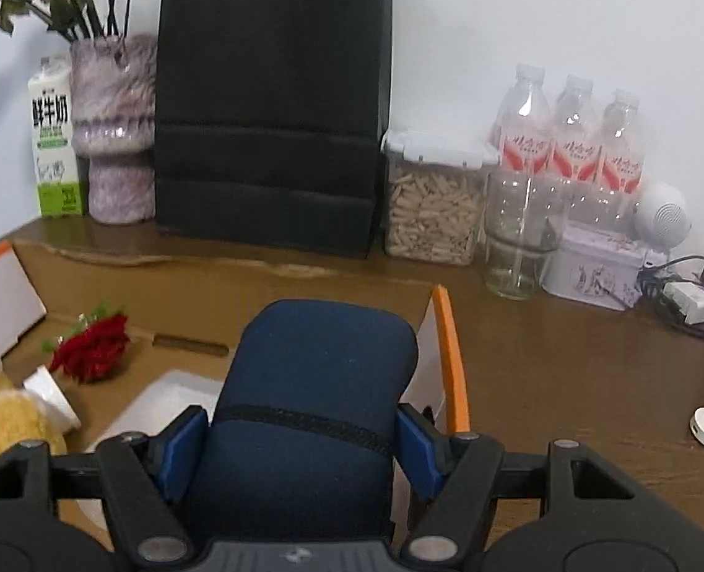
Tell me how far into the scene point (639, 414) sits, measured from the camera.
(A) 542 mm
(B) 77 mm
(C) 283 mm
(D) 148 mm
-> C
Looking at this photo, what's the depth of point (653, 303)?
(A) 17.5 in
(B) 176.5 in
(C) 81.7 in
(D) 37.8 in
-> A
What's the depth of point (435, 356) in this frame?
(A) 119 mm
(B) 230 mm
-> B
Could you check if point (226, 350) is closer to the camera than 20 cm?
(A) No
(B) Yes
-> A
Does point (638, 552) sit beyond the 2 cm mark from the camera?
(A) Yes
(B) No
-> A
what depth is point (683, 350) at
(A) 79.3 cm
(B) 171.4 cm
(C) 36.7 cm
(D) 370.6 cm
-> C
